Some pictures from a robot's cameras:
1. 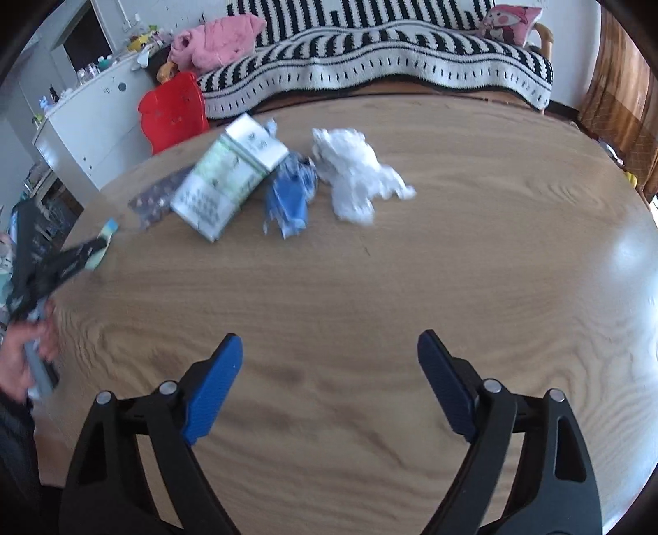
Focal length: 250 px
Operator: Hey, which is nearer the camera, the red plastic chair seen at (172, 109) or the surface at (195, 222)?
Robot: surface at (195, 222)
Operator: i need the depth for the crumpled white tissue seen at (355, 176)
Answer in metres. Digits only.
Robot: 0.177
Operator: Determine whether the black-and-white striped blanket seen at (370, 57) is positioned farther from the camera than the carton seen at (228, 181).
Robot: yes
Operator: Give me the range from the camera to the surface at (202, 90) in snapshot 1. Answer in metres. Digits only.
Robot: 0.723
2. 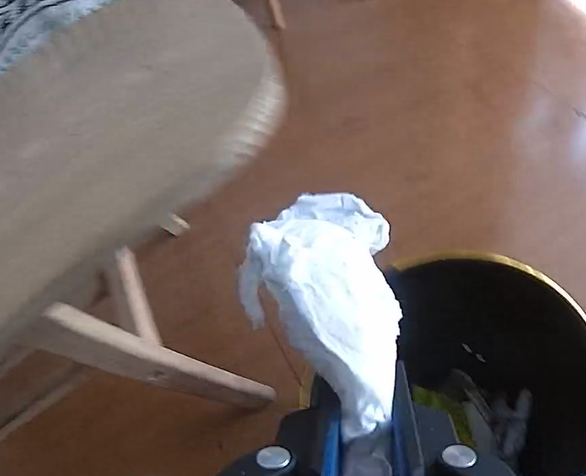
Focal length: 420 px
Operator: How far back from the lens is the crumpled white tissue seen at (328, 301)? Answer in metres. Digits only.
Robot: 0.109
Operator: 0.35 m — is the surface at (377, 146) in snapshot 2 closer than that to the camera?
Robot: no
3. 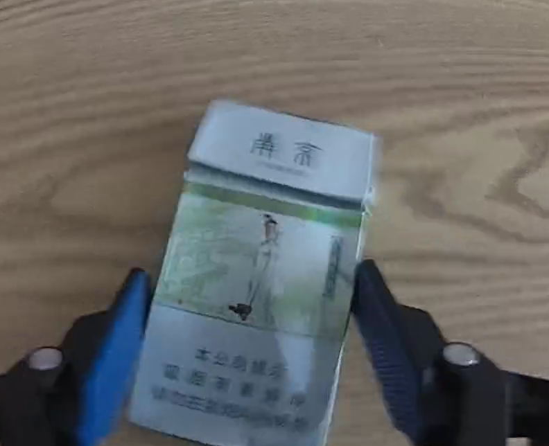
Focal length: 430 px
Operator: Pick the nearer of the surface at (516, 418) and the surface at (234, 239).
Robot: surface at (516, 418)
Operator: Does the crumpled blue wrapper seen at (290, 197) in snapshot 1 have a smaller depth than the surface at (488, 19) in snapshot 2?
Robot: yes
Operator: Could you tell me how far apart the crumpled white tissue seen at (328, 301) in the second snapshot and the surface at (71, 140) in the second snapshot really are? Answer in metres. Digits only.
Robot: 0.223
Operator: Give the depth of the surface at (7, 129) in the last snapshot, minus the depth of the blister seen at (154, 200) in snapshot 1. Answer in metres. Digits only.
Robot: -0.110
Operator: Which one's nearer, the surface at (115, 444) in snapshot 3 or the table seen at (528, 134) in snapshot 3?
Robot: surface at (115, 444) in snapshot 3
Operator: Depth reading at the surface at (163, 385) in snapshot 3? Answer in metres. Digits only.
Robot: 0.107
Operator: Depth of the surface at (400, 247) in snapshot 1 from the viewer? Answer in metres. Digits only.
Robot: 0.162
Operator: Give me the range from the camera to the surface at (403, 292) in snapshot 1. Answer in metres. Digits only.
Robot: 0.146
